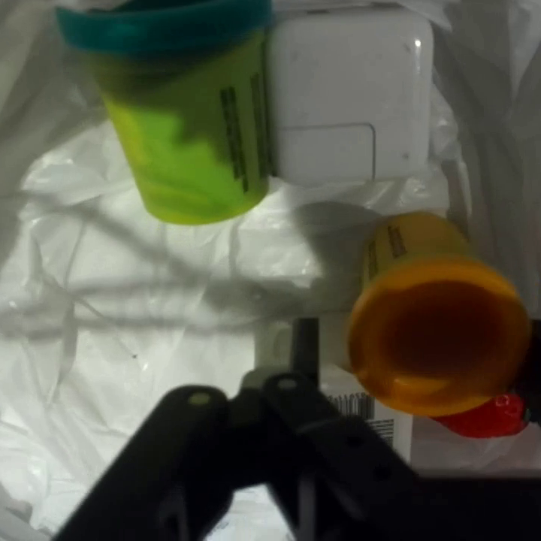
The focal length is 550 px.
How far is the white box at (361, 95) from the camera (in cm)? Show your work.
Actual span ~ 4.3 cm
Endpoints: (269, 98), (430, 94)
Apparent span = sqrt((430 - 269)**2 + (98 - 94)**2) = 161 px
Depth = focal length * actual span / apparent span = 550 * 4.3 / 161 = 14.7 cm
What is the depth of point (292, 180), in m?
0.155
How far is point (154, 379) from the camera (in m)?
0.210
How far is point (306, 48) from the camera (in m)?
0.138
